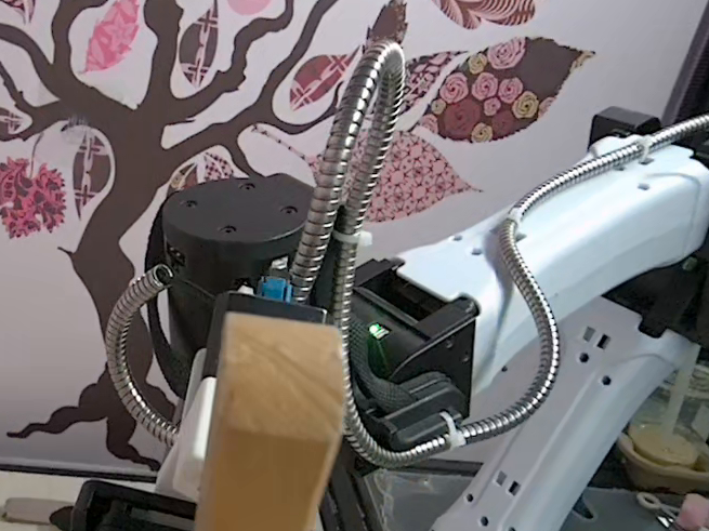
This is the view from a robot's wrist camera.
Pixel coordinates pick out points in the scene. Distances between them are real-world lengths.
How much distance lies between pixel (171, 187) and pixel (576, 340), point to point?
0.406 m
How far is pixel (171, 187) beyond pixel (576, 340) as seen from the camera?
0.212 m
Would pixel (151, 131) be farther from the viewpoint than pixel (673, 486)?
No
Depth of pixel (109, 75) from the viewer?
0.684 m
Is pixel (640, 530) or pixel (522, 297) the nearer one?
Pixel (522, 297)
